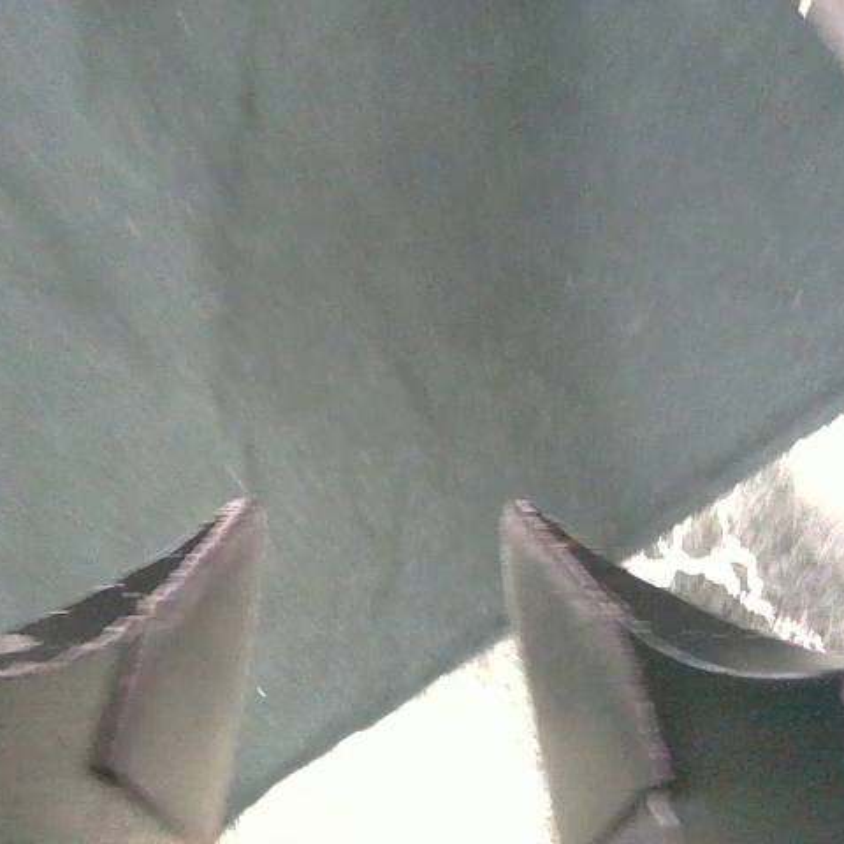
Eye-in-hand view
- gripper tip distance to the black fabric at (394, 268): 4 inches
